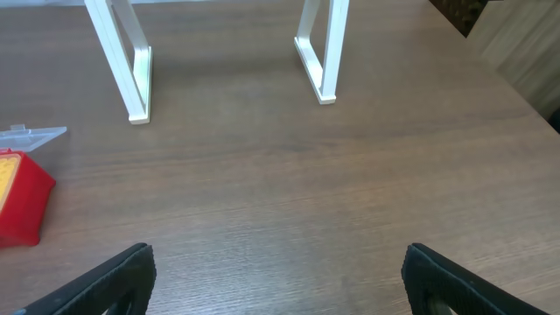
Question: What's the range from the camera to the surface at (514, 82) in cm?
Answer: 115.3 cm.

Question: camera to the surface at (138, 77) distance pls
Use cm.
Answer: 44.4 cm.

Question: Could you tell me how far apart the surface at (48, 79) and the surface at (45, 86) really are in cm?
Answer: 1.6 cm.

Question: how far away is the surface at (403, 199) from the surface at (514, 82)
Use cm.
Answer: 117.3 cm.

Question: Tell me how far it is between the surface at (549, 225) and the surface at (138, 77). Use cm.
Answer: 61.0 cm.

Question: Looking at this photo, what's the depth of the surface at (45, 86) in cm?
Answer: 43.9 cm.

